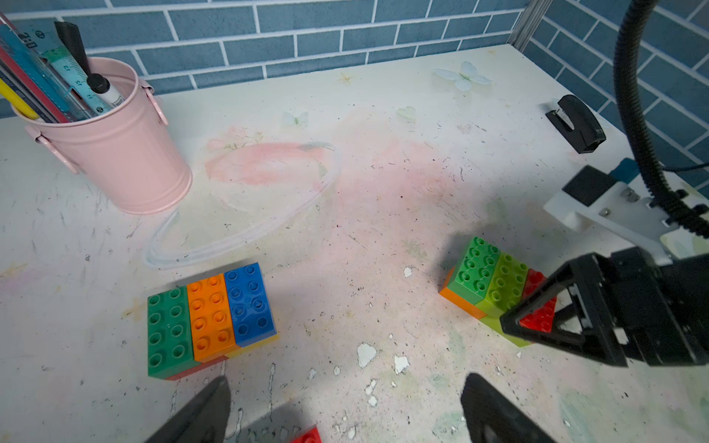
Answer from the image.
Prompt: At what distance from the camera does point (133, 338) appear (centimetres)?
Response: 23.6 cm

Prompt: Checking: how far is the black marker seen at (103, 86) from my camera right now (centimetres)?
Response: 20.3 cm

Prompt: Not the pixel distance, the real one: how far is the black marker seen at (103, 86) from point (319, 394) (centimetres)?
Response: 30.5 cm

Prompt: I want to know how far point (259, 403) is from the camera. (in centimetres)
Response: 21.9 cm

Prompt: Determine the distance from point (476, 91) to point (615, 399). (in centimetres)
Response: 48.6 cm

